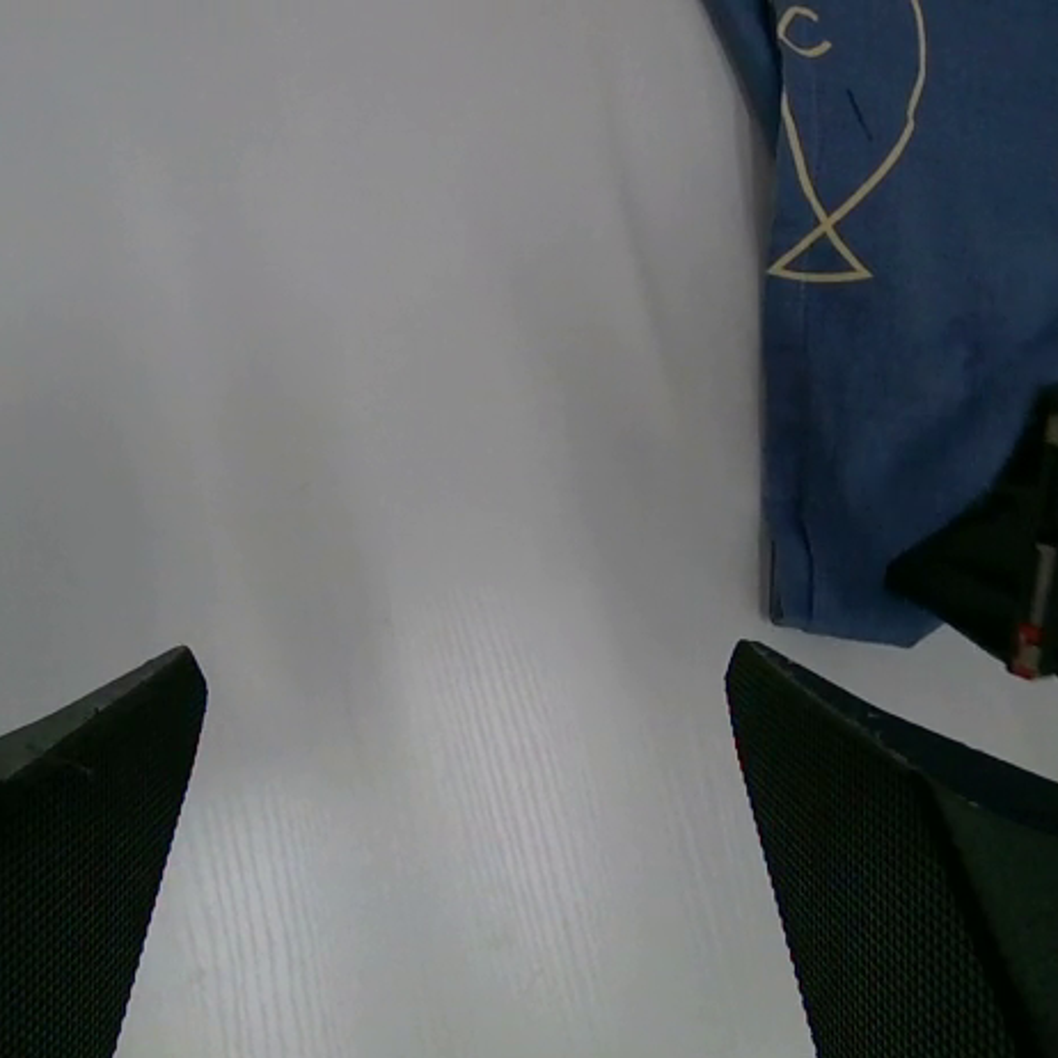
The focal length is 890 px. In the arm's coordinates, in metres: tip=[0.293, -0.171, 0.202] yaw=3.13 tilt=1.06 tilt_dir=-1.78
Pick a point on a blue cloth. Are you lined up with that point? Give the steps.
Blue cloth: at (969, 275)
Where the gripper would land, going straight down: (292, 669)
Gap right in the picture: about 0.339 m
Gap up in the picture: about 0.200 m
Picture right, in the arm's axes = (cos(yaw), sin(yaw)) = (cos(3.13), sin(3.13)) = (-1.000, 0.012)
Picture up, in the arm's axes = (-sin(yaw), cos(yaw)) = (-0.012, -1.000)
Move = gap right * picture right + gap up * picture up = 0.339 * (-1.000, 0.012) + 0.200 * (-0.012, -1.000) = (-0.341, -0.196) m
Goal = tip + move = (0.293, -0.171) + (-0.341, -0.196) = (-0.048, -0.367) m
Length of the move = sqrt((-0.341)^2 + (-0.196)^2) = 0.393 m
Lined up (within 0.02 m)? 0.393 >= 0.02, so no
